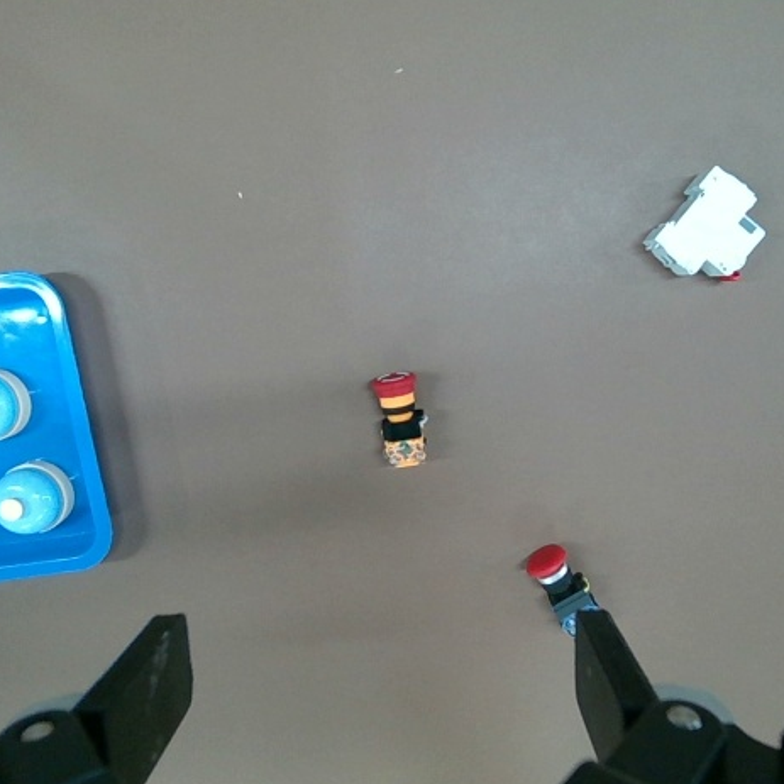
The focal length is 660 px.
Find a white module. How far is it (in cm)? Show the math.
Pixel: (706, 222)
Edges: (677, 275), (749, 186)
Size in pixels = √((749 - 677)² + (275 - 186)²) = 114 px
True size ≈ 8.6 cm
Depth = focal length · true size / size in pixels = 660 · 8.6 / 114 = 49.8 cm
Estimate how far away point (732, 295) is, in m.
0.55
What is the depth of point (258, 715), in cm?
62.6
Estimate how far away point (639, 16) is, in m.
0.52
